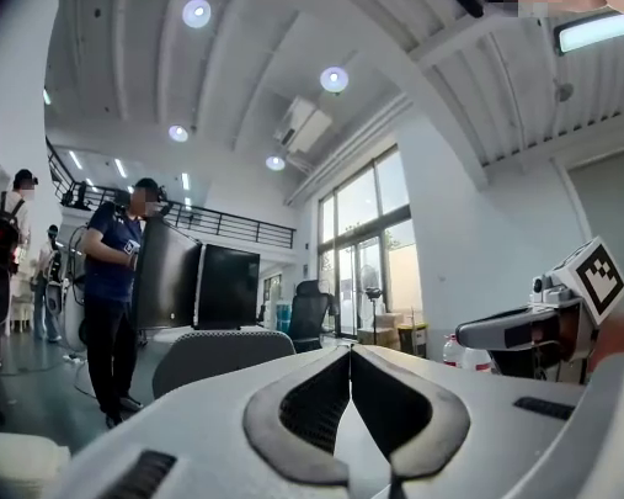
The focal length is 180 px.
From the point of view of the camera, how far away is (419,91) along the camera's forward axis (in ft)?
3.231

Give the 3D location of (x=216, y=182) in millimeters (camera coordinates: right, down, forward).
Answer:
(-3030, -2055, 5474)

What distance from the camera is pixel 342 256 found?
4496mm

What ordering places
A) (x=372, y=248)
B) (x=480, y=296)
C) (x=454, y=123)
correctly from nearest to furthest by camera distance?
(x=454, y=123)
(x=480, y=296)
(x=372, y=248)

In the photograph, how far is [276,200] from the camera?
6344 millimetres

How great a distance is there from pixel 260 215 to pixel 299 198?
1418mm

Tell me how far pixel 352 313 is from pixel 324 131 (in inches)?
174.97

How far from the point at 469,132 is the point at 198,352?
8.887 ft

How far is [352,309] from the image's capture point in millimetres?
3912

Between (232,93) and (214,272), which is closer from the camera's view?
(214,272)

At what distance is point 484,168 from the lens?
1819mm

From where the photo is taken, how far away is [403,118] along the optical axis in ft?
10.498

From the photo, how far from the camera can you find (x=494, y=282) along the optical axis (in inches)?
63.45

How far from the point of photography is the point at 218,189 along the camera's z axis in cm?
549.5

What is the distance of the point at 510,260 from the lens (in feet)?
4.842

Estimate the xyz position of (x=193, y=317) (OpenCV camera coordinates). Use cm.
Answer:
(-65.1, 36.0, 92.0)

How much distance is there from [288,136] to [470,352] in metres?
4.973

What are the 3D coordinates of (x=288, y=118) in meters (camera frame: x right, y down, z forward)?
(-0.642, -3.113, 3.982)

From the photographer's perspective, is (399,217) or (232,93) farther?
(232,93)

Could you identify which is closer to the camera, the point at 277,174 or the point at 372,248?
the point at 372,248

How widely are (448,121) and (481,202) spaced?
1405 millimetres

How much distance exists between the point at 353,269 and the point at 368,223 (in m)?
1.076

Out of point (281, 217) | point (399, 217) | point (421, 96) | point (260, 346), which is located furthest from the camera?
point (281, 217)
